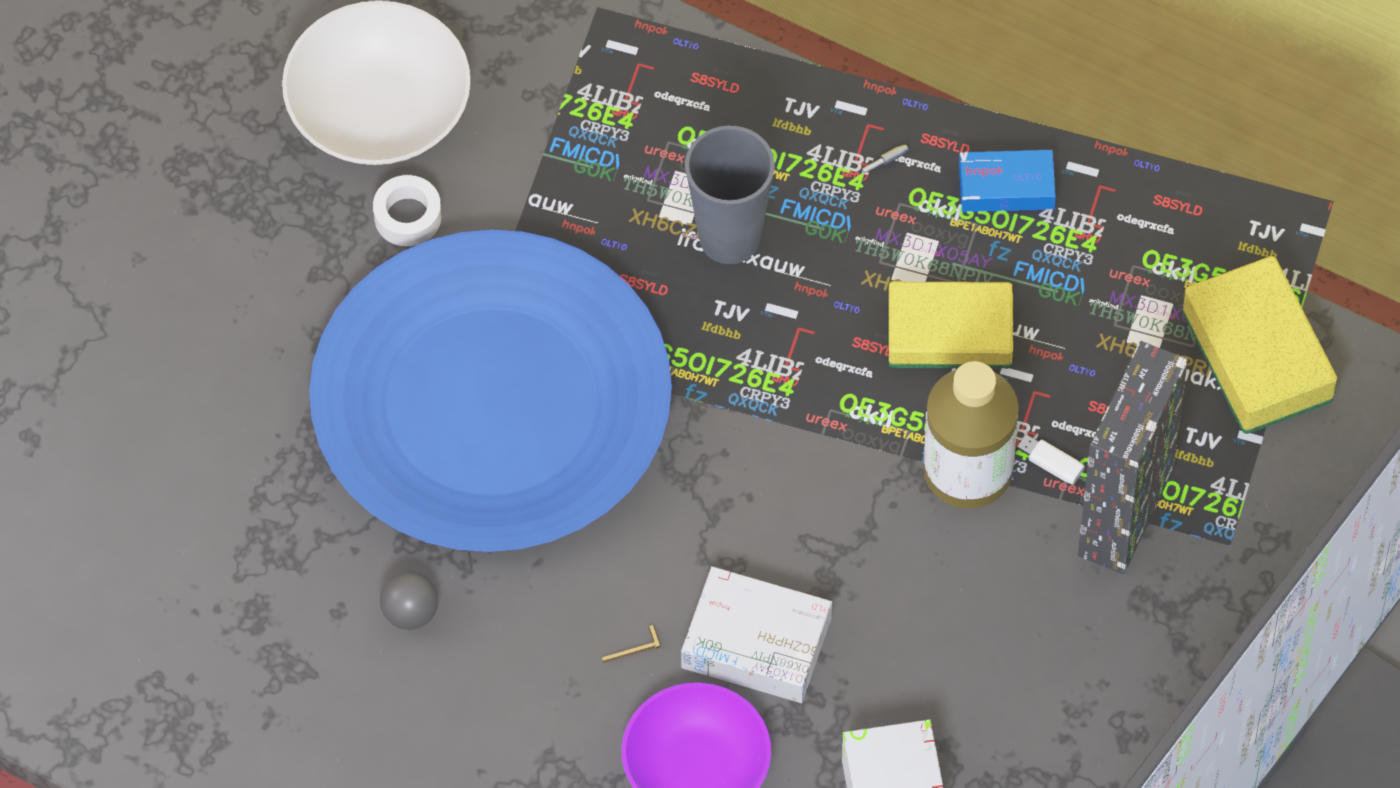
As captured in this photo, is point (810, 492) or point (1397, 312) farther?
point (1397, 312)

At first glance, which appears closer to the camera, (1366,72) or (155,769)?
(155,769)

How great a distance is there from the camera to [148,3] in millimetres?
4842

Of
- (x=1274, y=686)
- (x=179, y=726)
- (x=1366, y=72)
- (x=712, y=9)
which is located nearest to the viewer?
(x=1274, y=686)

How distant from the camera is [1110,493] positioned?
4.511 metres

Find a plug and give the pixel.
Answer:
(887, 157)

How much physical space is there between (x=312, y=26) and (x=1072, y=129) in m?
0.920

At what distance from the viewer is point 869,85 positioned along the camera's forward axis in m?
4.805

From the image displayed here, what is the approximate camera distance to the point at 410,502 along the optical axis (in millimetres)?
4630

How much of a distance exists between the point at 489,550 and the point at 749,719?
0.761 ft

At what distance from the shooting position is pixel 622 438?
15.269 feet

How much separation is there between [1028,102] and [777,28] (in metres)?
0.245

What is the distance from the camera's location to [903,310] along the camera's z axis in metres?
4.685

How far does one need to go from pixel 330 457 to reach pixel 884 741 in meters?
0.471

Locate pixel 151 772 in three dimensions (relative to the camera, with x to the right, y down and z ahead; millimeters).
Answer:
(-396, 273, 4548)

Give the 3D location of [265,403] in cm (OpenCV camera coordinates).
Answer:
(-32.3, 0.7, 468.4)

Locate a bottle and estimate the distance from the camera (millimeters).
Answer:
[970, 436], 4549 millimeters

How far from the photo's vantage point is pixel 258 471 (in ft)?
15.283

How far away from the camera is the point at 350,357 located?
4683 mm
